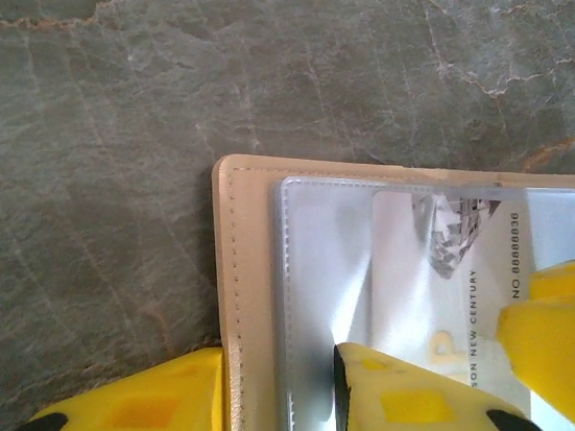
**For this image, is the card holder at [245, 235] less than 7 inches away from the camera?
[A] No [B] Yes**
[B]

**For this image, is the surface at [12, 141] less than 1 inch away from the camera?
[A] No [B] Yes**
[A]

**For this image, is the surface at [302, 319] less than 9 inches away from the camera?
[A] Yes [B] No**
[A]

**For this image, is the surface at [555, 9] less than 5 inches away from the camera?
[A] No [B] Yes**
[A]

